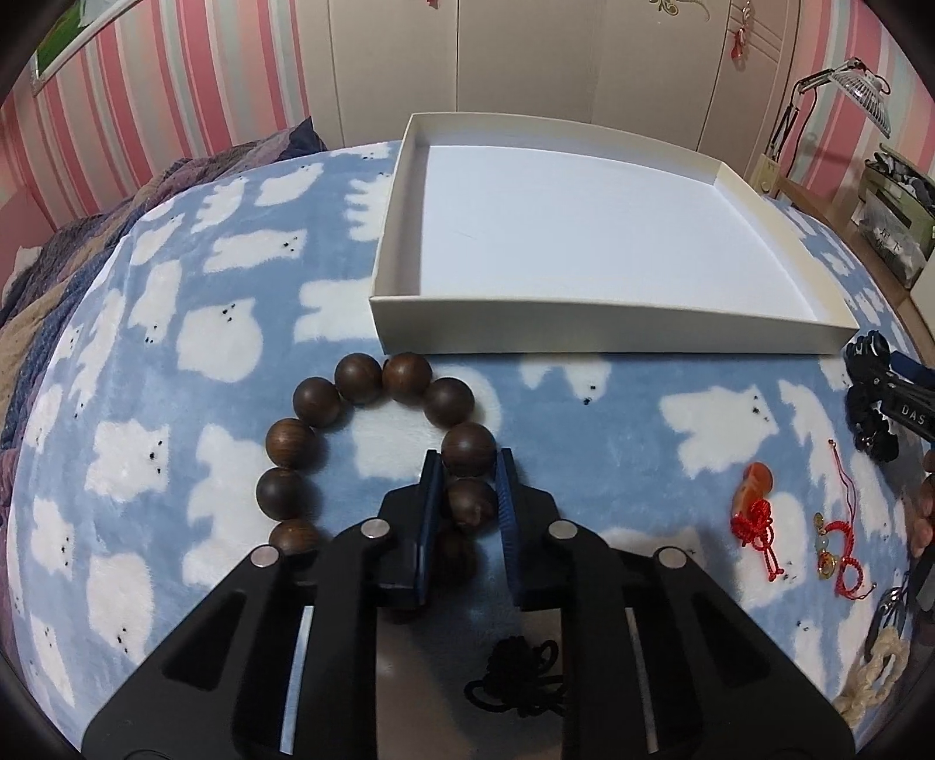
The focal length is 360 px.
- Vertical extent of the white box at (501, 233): 3.3 cm.
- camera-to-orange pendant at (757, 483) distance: 11.4 cm.
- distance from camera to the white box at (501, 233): 20.0 cm.
